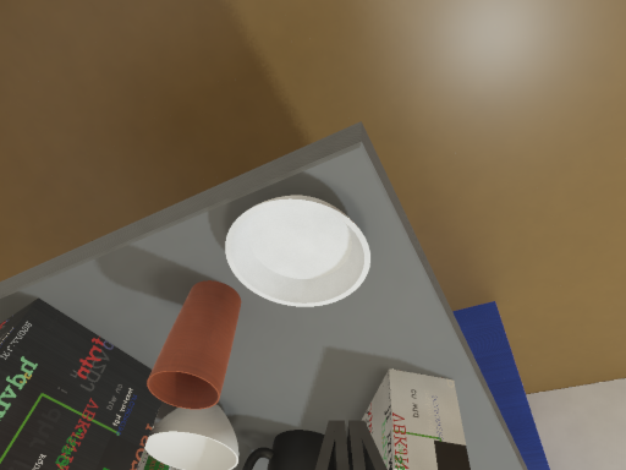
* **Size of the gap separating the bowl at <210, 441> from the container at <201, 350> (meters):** 0.115
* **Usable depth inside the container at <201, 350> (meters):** 0.074
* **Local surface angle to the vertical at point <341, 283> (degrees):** 27
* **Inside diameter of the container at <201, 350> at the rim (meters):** 0.045
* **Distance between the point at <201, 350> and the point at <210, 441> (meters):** 0.241
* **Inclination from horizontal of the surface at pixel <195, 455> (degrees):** 67
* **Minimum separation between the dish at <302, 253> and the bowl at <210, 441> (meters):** 0.179
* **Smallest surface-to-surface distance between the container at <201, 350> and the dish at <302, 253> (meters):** 0.029
